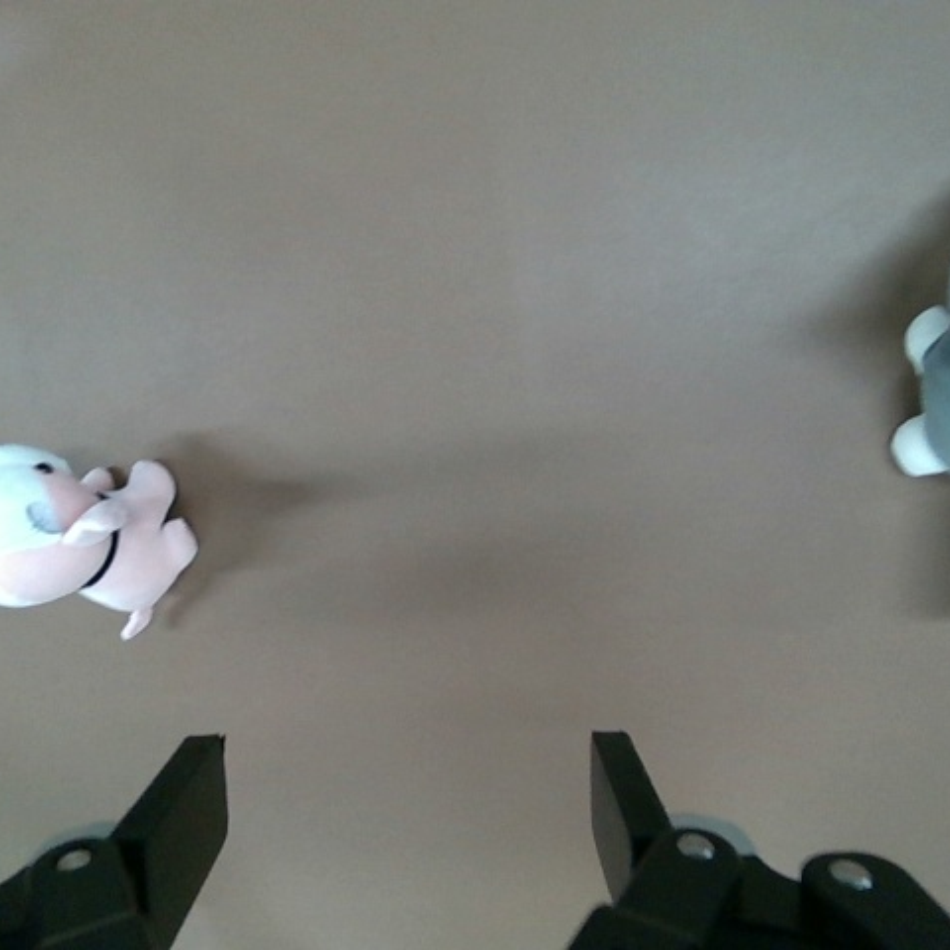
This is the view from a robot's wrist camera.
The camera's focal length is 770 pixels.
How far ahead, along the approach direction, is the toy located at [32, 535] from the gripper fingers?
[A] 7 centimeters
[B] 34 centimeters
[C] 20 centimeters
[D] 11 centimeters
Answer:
B
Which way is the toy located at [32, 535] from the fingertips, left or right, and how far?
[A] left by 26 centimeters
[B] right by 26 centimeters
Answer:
A
